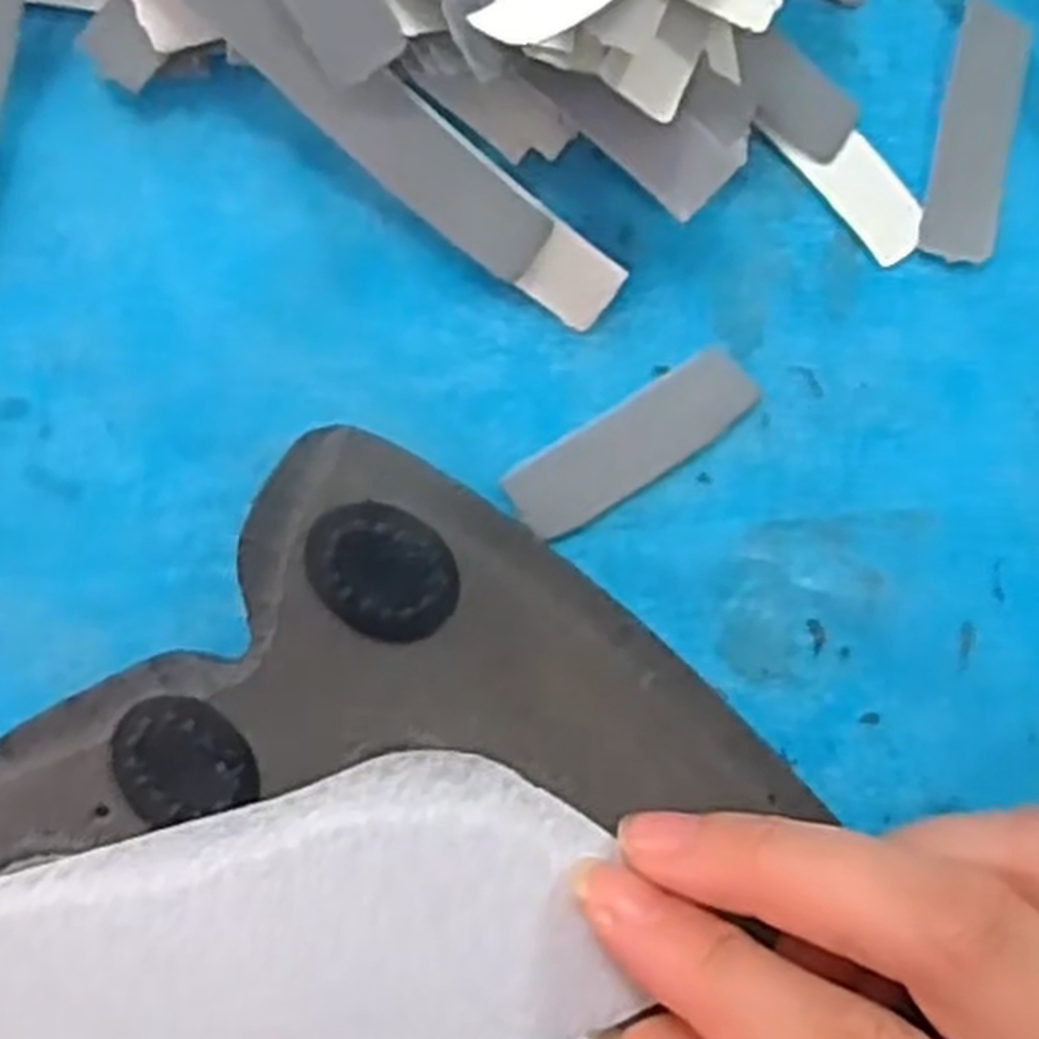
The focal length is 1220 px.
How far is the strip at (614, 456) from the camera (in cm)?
20.5
